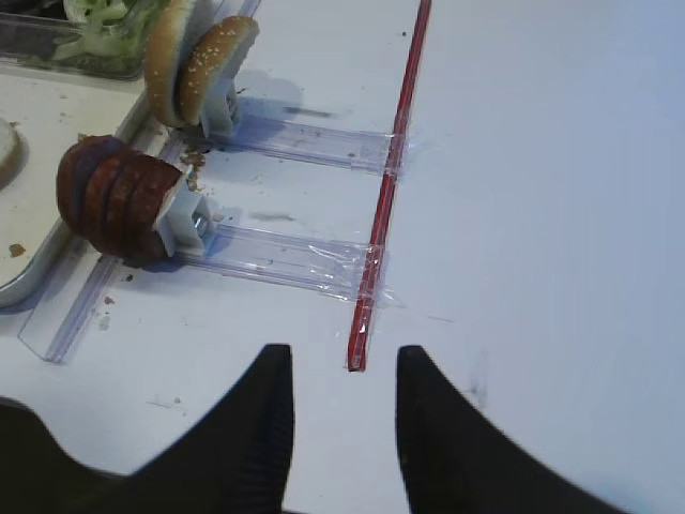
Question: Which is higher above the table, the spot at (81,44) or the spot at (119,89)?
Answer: spot at (81,44)

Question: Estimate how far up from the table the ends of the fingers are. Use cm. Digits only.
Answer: 16.8

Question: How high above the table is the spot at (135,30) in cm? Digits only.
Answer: 3.7

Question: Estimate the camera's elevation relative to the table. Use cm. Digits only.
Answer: 28.4

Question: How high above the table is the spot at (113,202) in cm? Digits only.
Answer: 5.7

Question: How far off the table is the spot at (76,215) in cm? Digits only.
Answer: 5.2

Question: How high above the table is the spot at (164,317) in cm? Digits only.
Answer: 0.0

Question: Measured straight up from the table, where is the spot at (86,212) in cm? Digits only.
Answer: 5.4

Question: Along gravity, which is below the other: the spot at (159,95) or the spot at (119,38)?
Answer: spot at (119,38)

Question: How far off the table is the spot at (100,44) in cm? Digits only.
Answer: 3.6

